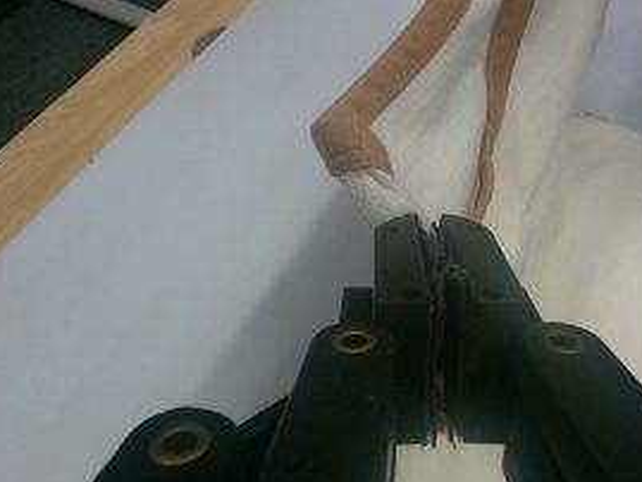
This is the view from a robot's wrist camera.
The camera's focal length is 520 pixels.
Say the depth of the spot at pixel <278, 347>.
10.5 in.
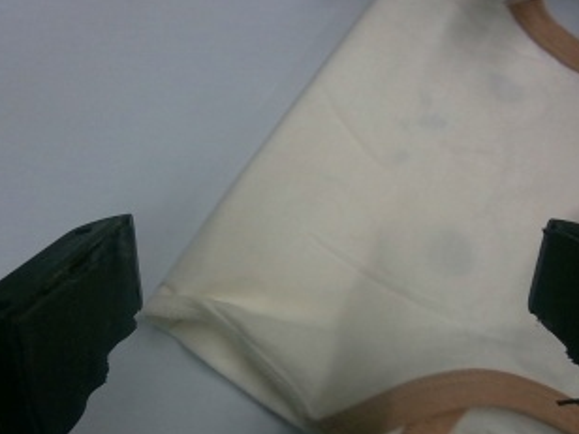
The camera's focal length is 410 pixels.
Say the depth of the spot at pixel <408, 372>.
5.9 in.
